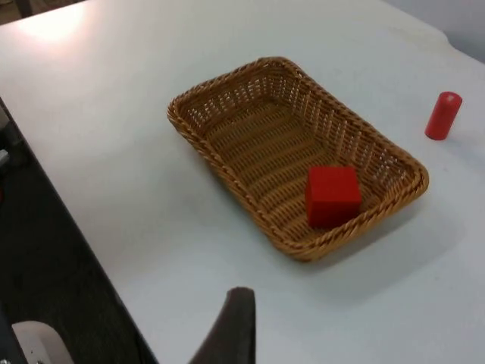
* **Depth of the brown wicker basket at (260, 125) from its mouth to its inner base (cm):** 5.2
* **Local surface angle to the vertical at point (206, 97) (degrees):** 16
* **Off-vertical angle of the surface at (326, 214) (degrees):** 3
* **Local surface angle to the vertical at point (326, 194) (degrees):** 87
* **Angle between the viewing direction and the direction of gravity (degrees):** 44
